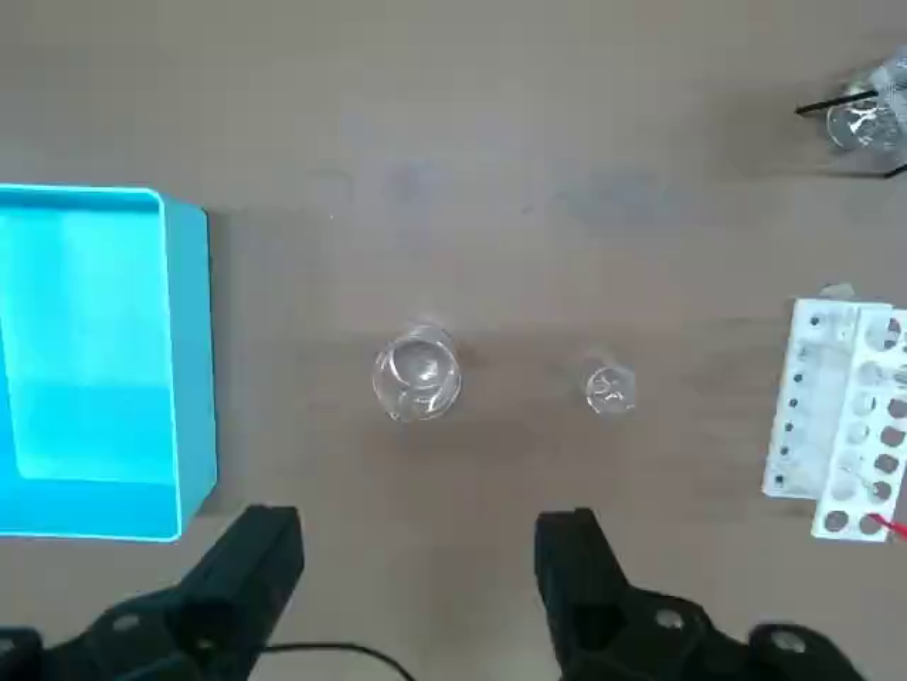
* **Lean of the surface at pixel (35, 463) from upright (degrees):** 90
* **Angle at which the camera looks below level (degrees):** 80
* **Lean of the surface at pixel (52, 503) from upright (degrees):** 3
